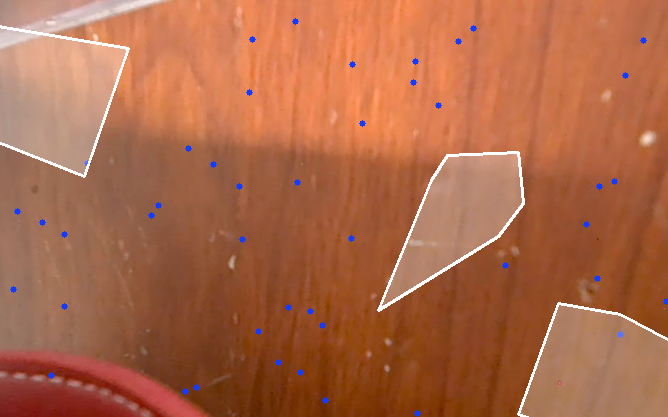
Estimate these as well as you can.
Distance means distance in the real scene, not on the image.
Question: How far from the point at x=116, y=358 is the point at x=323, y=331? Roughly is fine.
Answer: 2 inches

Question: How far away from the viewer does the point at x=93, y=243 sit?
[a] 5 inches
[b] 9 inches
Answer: a

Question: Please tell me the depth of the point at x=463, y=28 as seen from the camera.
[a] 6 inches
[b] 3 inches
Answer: b

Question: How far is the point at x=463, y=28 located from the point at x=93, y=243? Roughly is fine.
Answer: 3 inches

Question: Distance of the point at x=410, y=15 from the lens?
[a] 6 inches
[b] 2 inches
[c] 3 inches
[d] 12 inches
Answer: c

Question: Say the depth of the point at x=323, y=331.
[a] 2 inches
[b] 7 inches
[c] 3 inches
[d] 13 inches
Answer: c

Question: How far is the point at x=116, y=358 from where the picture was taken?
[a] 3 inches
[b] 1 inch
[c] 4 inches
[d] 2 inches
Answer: c

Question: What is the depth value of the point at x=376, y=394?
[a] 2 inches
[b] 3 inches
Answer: b

